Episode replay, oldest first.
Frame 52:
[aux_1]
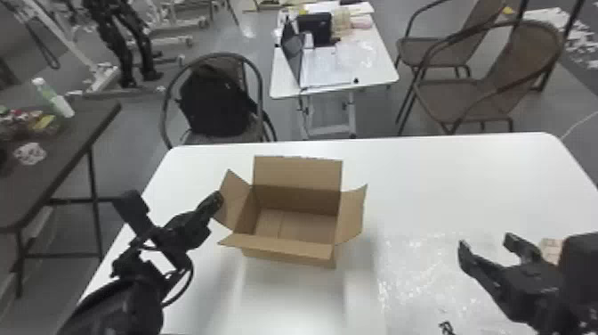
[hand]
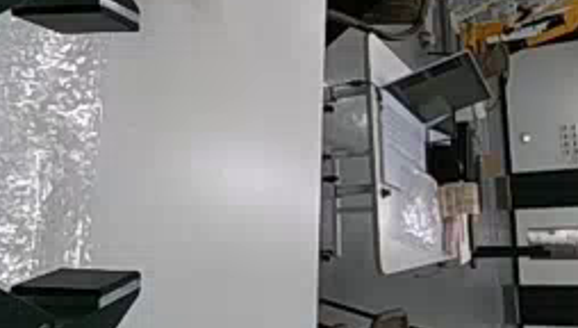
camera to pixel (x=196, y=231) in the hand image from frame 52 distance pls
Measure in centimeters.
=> 44.6 cm
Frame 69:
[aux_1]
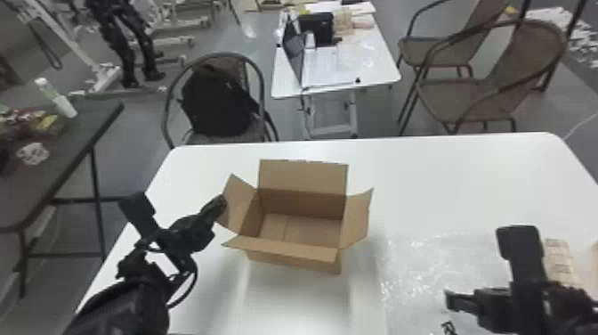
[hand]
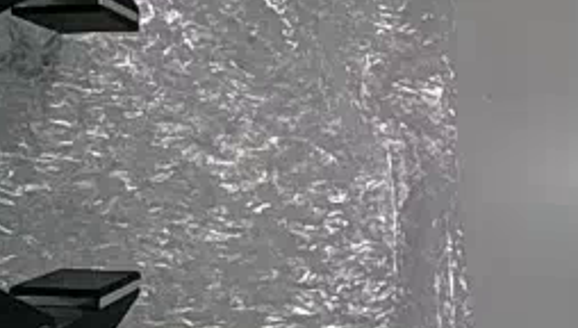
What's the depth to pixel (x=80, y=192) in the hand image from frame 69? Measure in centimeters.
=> 18.0 cm
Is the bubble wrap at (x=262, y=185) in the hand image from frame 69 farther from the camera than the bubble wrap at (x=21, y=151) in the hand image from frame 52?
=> No
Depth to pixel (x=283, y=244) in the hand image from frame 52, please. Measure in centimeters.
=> 56.1 cm
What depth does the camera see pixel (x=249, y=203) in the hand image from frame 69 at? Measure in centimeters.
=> 20.2 cm
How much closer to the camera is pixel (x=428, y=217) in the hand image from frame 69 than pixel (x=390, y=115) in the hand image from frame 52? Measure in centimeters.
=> 101.0 cm
